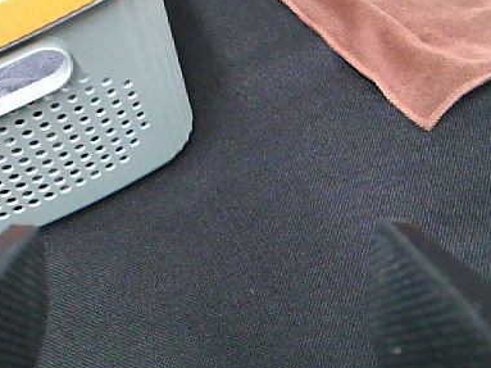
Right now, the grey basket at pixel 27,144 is 261 millimeters from the gripper tips.
